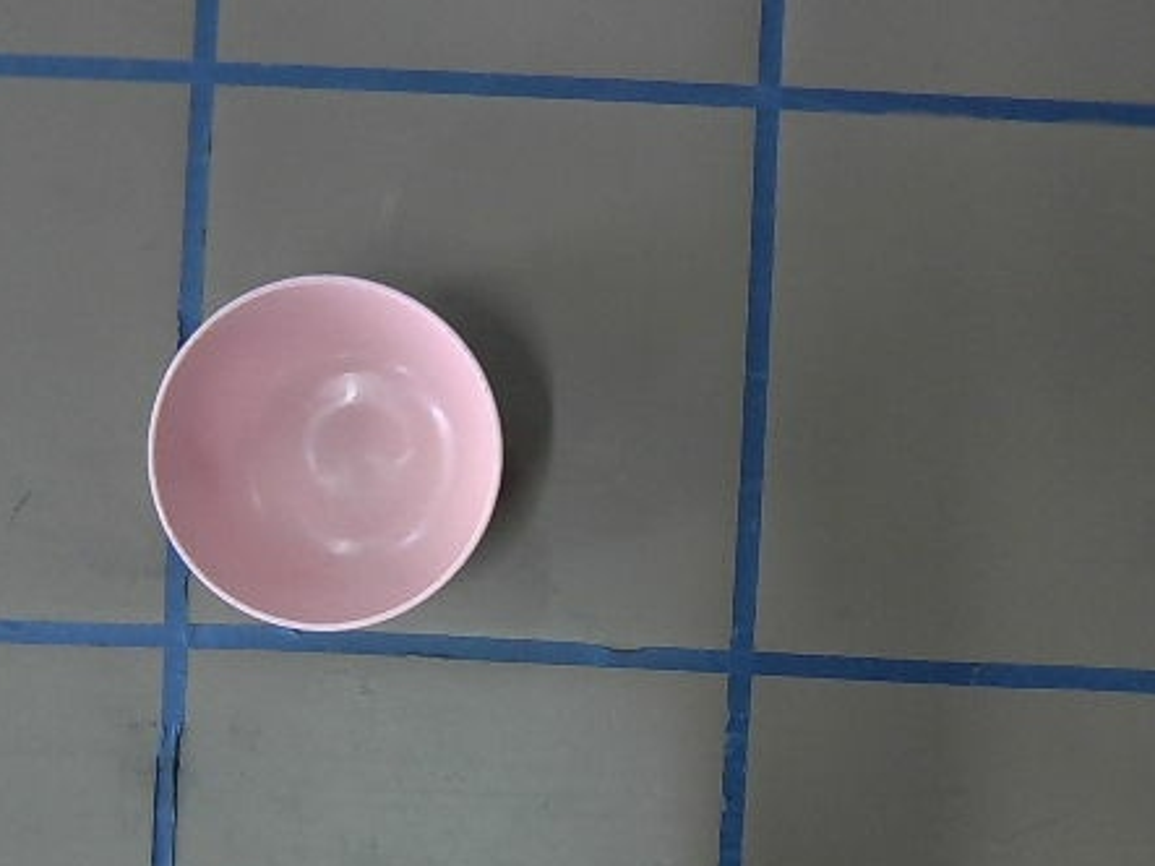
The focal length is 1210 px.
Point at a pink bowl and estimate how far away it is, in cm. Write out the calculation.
Pixel: (327, 436)
Edges: (149, 453), (501, 453)
Size in the image = 501 - 149 = 352 px
Physical size ~ 13.4 cm
Depth = focal length * physical size / size in the image = 1210 * 13.4 / 352 = 46.1 cm
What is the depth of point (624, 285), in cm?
51.2
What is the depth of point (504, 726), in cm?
51.4
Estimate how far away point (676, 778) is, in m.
0.513
